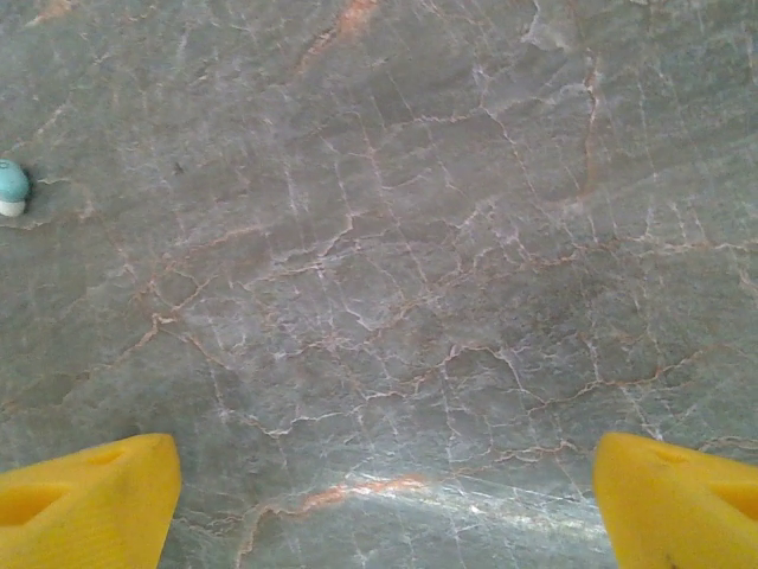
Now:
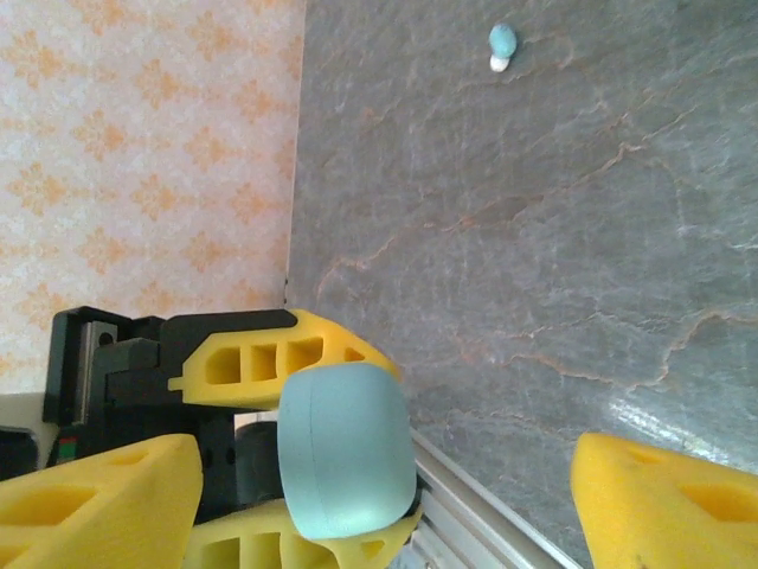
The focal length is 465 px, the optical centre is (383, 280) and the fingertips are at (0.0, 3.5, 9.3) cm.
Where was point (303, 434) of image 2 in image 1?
out of view
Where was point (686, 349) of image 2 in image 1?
[253, 551]
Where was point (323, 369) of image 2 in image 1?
out of view
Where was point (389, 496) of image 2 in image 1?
out of view
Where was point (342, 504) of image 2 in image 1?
out of view
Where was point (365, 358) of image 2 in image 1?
out of view
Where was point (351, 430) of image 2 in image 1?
out of view
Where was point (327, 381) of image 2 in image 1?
out of view
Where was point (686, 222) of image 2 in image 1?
[225, 406]
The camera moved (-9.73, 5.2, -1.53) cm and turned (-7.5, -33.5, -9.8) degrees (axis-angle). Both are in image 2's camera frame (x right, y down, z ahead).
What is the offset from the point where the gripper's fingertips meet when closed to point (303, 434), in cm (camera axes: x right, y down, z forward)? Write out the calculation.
In image 1: out of view, so can't triangulate
Depth ≈ 10.5 cm
Right of the camera = (x − centre x) × depth ÷ focal length = (303 − 383) × 10.5 ÷ 465 = -1.8 cm
Down from the camera = (y − centre y) × depth ÷ focal length = (434 − 280) × 10.5 ÷ 465 = 3.5 cm
Offset = (right, down, depth) − fingertips = (-1.8, 3.5, 10.5) − (0.0, 3.5, 9.3) = (-1.8, 0.0, 1.2) cm
Would the fingertips close on that exact spot? maybe
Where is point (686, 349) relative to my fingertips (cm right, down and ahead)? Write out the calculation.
In image 1: (253, 551)
Lens distortion: small
Without the rotation = (253, 551) rotated by (7.5, 33.5, 9.8) degrees = (494, 470)
Disparity in x = 494 − 686 = -192 px
Pixels from centre = 494 − 383 = 111 px
Depth = (focal length × move right − pixels from centre × move ahead) ÷ disparity = (465 × (-9.73) − 111 × (-1.53)) ÷ (-192) = (-4524.45 − (-169.83)) ÷ (-192) = -4354.62 ÷ (-192) = 22.7 cm
Right of the camera ≈ 15.0 cm
Down from the camera ≈ 3.4 cm
Offset = (right, down, depth) − fingertips = (15.0, 3.4, 22.7) − (0.0, 3.5, 9.3) = (15.0, -0.1, 13.4) cm
Would the fingertips close on that exact spot? no
